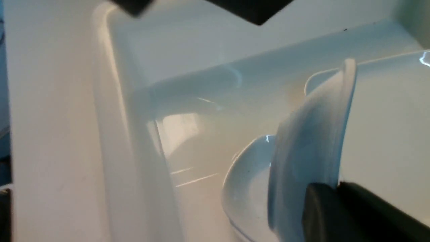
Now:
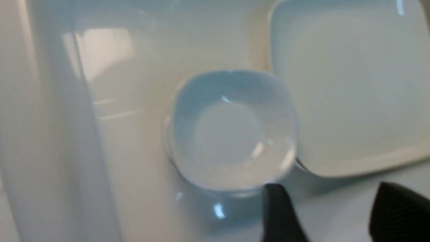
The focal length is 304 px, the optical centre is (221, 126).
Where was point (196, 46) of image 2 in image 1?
[251, 120]
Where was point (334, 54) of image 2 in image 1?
[380, 115]
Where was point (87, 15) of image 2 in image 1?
[166, 106]
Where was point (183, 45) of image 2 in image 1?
[240, 120]
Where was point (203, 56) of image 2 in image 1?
[257, 128]
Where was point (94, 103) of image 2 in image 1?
[171, 173]
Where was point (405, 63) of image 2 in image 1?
out of view
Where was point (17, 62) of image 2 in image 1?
[117, 146]
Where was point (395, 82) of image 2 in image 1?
out of view
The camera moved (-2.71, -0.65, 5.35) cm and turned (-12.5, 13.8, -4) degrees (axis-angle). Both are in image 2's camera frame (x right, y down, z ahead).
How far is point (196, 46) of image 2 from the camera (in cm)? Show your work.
Same point in image 1: (251, 120)
Lens distortion: small
Corrected for the turn = (251, 120) rotated by (12.5, -13.8, 4) degrees = (180, 51)
Disparity in x = 180 - 196 = -16 px
Pixels from centre = 180 - 221 = -41 px
Depth = (focal length * move right - pixels from centre * move ahead) / disparity = (304 * (-2.71) - (-41) * 5.35) / (-16) = (-823.84 - (-219.35)) / (-16) = -604.49 / (-16) = 37.8 cm
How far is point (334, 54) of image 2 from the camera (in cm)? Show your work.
Same point in image 1: (380, 115)
Lens distortion: small
Corrected for the turn = (380, 115) rotated by (12.5, -13.8, 4) degrees = (301, 59)
Disparity in x = 301 - 334 = -33 px
Pixels from centre = 301 - 221 = 80 px
Depth = (focal length * move right - pixels from centre * move ahead) / disparity = (304 * (-2.71) - 80 * 5.35) / (-33) = (-823.84 - 428) / (-33) = -1251.84 / (-33) = 37.9 cm
